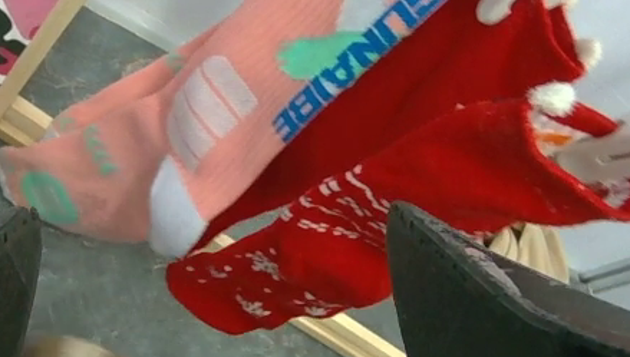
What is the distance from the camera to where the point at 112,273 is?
45.7cm

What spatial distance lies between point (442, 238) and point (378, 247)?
159 mm

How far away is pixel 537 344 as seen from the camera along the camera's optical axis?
85 mm

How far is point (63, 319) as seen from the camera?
41.6 centimetres

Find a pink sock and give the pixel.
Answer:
[290,66]

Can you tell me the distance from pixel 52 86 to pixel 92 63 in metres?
0.05

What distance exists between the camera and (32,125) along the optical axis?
418 mm

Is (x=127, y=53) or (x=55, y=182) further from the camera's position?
(x=127, y=53)

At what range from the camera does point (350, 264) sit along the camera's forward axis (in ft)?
0.93

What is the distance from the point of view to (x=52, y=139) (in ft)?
1.27

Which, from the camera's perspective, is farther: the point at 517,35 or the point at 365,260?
the point at 365,260

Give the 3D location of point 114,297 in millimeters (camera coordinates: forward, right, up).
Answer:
(450, -150, -89)

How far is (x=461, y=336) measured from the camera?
0.11 meters

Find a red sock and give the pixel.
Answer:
(405, 181)

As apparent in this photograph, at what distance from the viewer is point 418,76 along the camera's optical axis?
0.29 meters

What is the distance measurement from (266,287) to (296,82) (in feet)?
0.35

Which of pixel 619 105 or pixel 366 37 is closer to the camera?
pixel 366 37

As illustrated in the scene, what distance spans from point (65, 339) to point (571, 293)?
0.38 metres

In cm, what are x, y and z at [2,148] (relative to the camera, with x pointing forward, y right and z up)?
(42.0, -22.6, 2.1)
